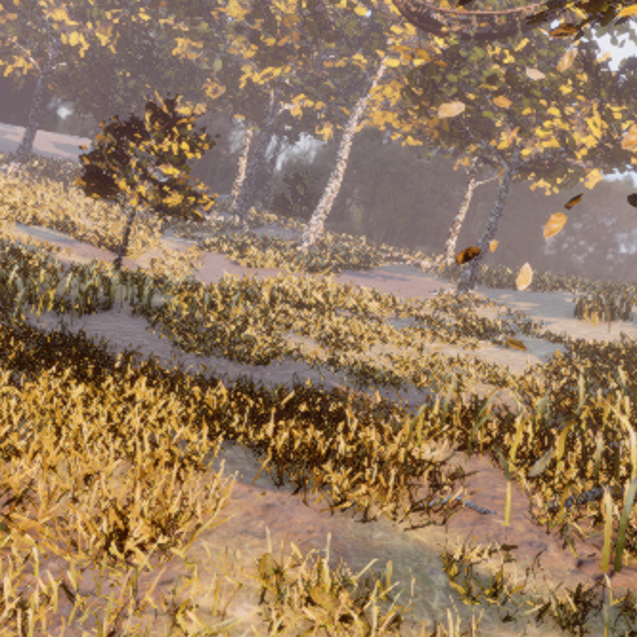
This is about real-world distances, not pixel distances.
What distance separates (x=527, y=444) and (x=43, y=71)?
75.6 meters

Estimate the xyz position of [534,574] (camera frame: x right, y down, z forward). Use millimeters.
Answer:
(2036, 2380, 6421)

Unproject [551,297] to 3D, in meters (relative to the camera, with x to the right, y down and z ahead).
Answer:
(13.55, -1.54, 37.04)

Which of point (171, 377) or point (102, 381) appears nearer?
point (102, 381)

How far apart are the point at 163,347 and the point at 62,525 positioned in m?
7.80

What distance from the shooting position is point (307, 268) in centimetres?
3460

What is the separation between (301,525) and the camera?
6875mm

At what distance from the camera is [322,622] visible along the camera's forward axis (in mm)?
5185

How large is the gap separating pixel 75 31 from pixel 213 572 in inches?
2807

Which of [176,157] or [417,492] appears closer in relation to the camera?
[417,492]

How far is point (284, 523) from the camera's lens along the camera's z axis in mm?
6865

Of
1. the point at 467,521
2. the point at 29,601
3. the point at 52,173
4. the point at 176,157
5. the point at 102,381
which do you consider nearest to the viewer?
the point at 29,601

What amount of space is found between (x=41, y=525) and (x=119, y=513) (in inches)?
29.2

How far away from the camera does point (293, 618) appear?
5.37 meters

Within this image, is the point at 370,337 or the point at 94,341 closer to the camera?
the point at 94,341

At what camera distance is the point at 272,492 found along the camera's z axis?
7.52 m

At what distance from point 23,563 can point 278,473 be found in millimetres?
3047

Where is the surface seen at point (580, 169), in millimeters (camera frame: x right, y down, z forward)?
(15110, -8897, 35687)

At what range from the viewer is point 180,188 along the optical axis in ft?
78.4

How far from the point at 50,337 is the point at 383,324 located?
1232 cm

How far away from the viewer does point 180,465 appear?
24.6 ft

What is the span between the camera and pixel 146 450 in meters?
7.21

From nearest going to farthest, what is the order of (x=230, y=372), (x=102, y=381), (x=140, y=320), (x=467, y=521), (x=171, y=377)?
(x=467, y=521), (x=102, y=381), (x=171, y=377), (x=230, y=372), (x=140, y=320)
